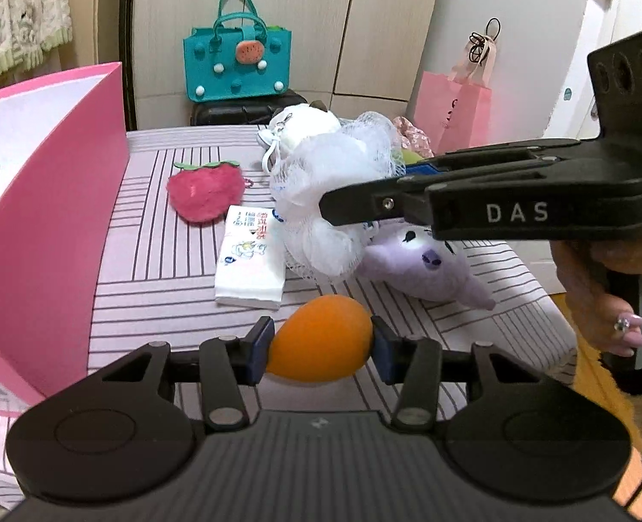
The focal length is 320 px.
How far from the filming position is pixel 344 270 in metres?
0.162

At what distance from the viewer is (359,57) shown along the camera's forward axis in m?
0.975

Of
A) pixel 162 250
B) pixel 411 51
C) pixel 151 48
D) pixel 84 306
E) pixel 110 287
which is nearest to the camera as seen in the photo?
pixel 84 306

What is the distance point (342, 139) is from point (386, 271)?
0.298ft

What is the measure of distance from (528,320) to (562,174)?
19.7 centimetres

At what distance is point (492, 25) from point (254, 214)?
101.2 cm

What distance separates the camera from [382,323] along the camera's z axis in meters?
0.136

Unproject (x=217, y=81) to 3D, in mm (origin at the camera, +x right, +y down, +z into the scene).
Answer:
(-283, -488, 743)

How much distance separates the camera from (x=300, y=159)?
0.501ft

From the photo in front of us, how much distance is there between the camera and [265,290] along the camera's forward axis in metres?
0.184

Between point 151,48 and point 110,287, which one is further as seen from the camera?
point 151,48

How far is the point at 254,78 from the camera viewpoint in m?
0.776

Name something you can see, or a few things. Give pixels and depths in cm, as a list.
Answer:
- tissue pack [252,263]: 19.3 cm
- orange egg-shaped sponge [321,345]: 13.0 cm
- purple plush [426,263]: 20.5 cm
- pouf [327,177]: 14.4 cm
- red strawberry plush [205,192]: 22.1 cm
- striped tablecloth [164,259]: 20.9 cm

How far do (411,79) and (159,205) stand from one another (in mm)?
1198

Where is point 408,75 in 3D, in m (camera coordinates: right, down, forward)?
(0.353, -0.733, 1.081)

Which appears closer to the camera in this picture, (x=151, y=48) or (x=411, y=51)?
(x=151, y=48)

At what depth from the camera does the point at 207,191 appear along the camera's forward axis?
221 millimetres

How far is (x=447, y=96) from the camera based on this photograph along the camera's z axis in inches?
34.16
